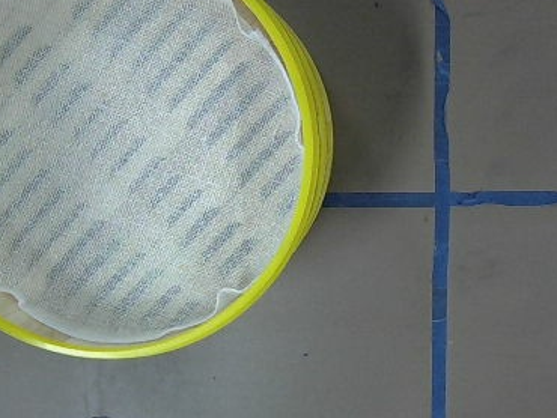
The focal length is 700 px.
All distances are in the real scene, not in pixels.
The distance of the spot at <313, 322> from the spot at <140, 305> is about 5 inches.
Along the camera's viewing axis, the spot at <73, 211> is 16 inches out.
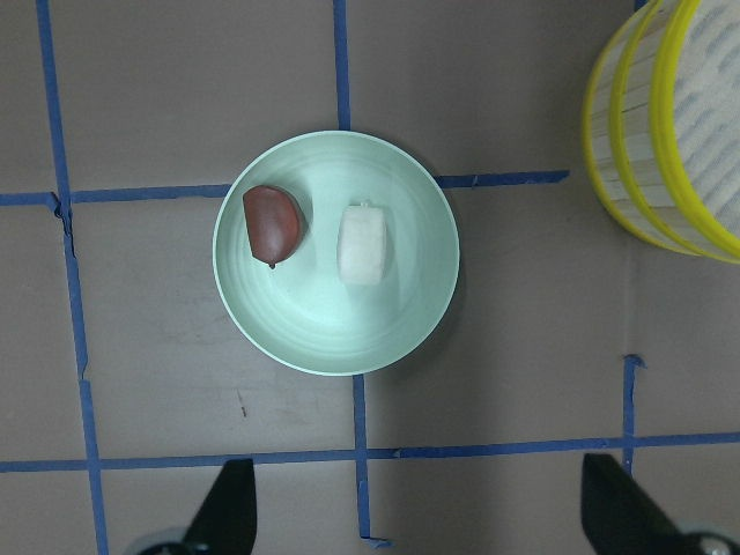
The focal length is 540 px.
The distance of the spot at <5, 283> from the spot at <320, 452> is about 12 inches.
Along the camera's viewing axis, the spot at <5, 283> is 18 inches out.
